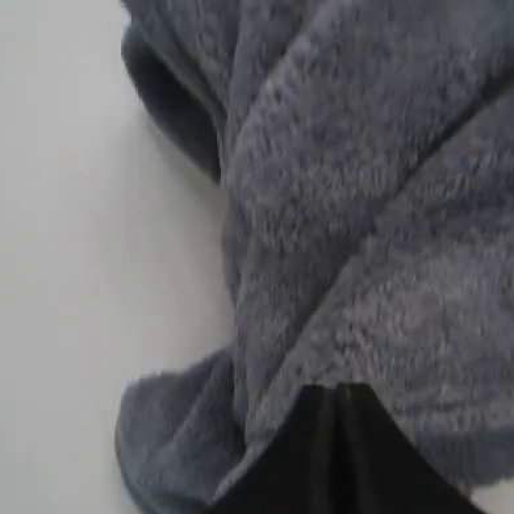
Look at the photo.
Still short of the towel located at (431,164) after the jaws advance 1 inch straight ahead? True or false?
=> true
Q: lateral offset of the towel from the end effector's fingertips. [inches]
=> 1.0 inches right
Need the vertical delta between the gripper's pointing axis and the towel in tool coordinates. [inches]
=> 1.7 inches up
